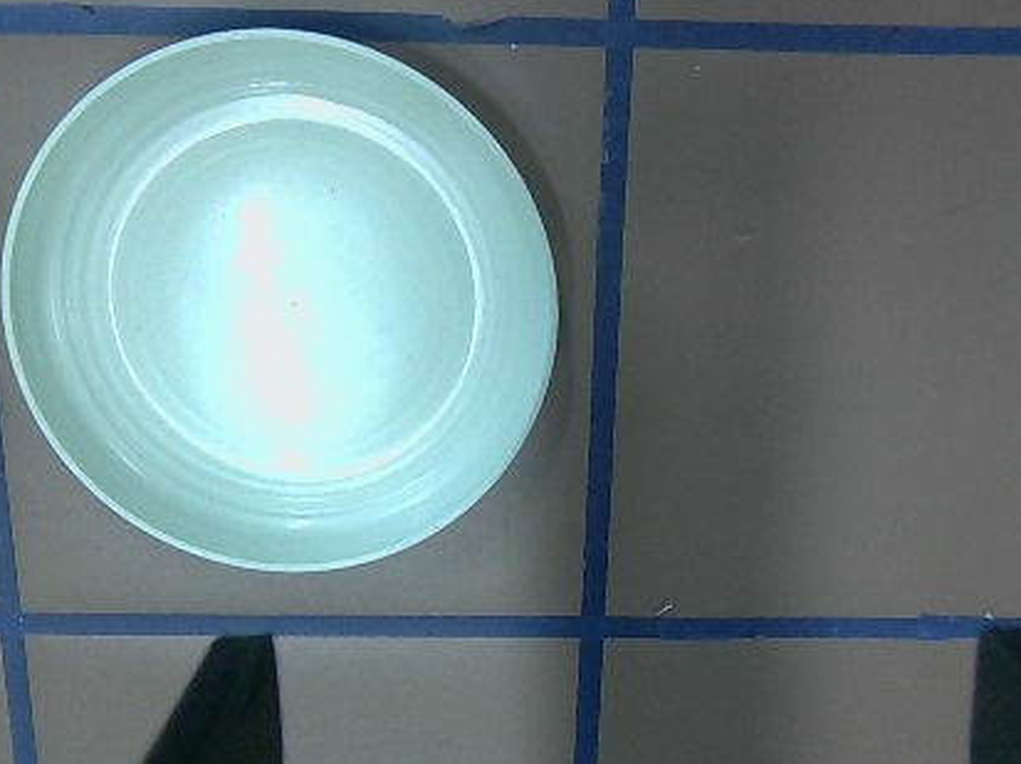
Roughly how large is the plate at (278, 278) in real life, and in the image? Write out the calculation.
True span ≈ 19.5 cm
Edges: (3, 300), (554, 300)
Span in the image = 554 - 3 = 551 px
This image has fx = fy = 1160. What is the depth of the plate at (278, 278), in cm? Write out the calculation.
Depth = focal length * true span / span in the image = 1160 * 19.5 / 551 = 41.1 cm
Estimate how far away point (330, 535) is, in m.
0.443
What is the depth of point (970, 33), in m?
0.415
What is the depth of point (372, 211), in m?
0.420
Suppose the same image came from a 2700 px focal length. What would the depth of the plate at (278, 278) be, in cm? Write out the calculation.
Depth = focal length * true span / span in the image = 2700 * 19.5 / 551 = 95.6 cm
